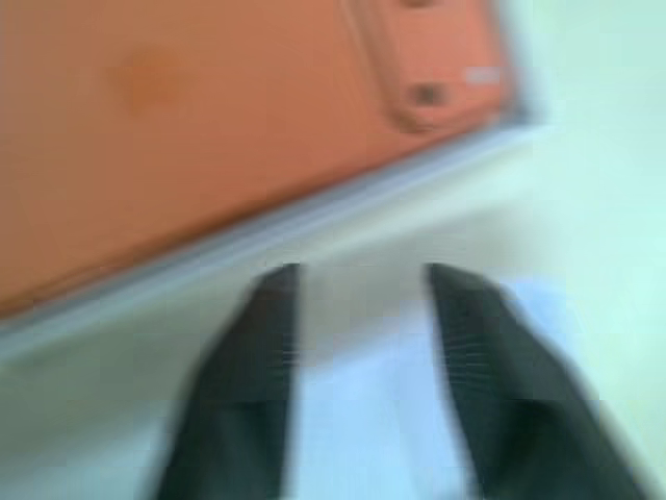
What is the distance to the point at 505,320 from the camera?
71mm

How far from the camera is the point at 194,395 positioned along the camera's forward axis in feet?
0.212

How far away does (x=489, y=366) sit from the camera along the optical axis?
6.7cm

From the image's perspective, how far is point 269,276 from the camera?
90 millimetres

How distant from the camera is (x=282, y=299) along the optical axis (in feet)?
0.263

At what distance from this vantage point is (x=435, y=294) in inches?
3.74

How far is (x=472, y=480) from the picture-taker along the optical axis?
0.241 ft

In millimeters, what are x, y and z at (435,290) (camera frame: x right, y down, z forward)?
(25, 9, 95)

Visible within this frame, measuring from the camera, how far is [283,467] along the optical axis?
7.2 centimetres

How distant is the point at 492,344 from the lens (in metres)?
0.067

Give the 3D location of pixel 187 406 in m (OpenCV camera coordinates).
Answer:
(-0.022, 0.025, 0.064)
